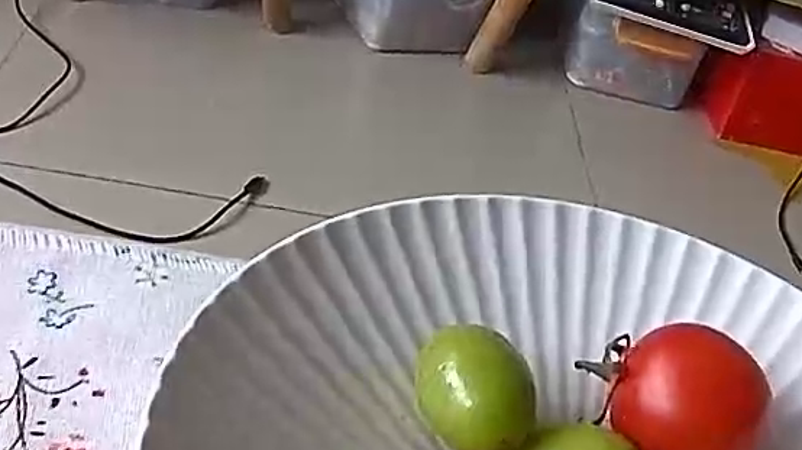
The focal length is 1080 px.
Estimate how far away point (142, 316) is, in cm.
28.4
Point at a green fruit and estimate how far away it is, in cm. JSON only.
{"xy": [474, 385], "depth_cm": 24.2}
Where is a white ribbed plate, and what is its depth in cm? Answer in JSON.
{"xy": [288, 444], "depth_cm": 23.0}
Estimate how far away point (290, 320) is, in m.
0.25
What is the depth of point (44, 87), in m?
0.93
